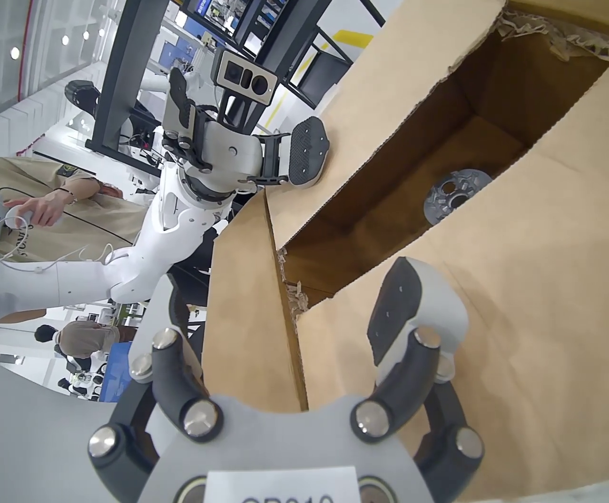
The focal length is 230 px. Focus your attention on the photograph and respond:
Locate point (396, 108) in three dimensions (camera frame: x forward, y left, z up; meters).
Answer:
(0.162, -0.070, 0.102)

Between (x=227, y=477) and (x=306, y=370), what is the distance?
128 mm

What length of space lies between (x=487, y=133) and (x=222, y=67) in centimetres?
28.9

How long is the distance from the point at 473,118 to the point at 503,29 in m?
0.156

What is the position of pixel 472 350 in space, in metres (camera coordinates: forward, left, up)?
(0.096, -0.074, -0.044)

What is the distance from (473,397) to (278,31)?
1000mm

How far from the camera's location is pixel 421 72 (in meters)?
0.150

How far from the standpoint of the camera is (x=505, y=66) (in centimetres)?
14.2

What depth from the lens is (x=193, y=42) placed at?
9.635 feet

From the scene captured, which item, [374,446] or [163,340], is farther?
[163,340]

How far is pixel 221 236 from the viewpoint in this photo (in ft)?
1.059

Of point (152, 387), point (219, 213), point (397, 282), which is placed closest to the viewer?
point (152, 387)

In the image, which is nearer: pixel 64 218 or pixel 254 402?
pixel 254 402

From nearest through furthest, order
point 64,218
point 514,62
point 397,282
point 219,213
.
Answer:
point 397,282 < point 514,62 < point 219,213 < point 64,218

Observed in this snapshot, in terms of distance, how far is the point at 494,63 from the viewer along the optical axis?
5.89 inches

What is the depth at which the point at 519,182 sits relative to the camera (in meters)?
0.101

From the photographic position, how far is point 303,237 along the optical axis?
0.276 meters

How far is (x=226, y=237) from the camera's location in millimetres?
310

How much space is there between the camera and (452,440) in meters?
0.060

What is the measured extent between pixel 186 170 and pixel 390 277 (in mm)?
212

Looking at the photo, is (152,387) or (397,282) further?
(397,282)

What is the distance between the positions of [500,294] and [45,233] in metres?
0.839

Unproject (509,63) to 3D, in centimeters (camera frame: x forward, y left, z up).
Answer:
(13.6, -13.9, 12.4)
